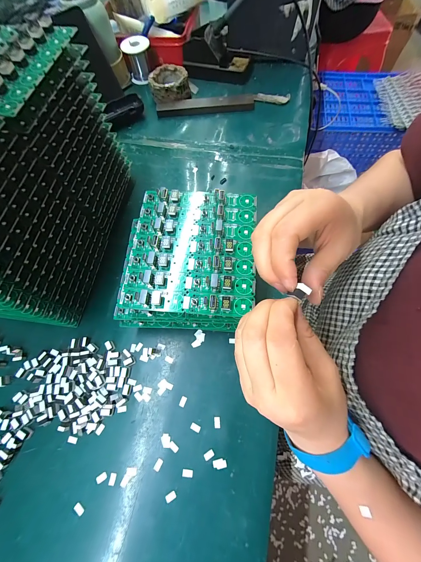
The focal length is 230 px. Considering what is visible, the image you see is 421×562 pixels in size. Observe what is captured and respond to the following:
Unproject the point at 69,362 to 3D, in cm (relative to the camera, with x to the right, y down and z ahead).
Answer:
(-19.0, 11.0, 30.4)

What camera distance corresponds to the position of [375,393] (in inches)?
6.52

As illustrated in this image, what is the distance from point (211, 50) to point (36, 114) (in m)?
0.46

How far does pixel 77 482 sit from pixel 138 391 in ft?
0.37

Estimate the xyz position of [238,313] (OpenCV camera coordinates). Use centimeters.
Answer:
(2.8, 3.2, 22.3)

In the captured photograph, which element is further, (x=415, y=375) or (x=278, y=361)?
(x=415, y=375)

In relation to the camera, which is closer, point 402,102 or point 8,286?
point 8,286

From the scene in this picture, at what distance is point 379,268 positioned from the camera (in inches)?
7.56

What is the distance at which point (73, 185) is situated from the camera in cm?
30.1

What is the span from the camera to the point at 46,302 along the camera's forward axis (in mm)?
279

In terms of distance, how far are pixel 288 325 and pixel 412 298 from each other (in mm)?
113

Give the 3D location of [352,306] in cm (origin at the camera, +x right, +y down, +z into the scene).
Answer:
(12.9, 2.3, 20.4)

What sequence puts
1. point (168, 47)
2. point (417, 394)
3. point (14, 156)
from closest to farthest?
point (417, 394) → point (14, 156) → point (168, 47)

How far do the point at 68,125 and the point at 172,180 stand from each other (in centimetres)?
18.1

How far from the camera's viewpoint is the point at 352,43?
105.3cm

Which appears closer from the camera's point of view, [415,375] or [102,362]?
[415,375]

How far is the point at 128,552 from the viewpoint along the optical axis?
233mm

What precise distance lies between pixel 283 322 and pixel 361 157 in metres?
1.20

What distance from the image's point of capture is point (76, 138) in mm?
291

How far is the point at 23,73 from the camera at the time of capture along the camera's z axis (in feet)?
0.72

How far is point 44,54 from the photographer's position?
233mm

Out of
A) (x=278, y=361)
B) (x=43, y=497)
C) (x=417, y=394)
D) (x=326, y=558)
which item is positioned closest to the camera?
(x=278, y=361)

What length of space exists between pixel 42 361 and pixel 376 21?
5.736 ft
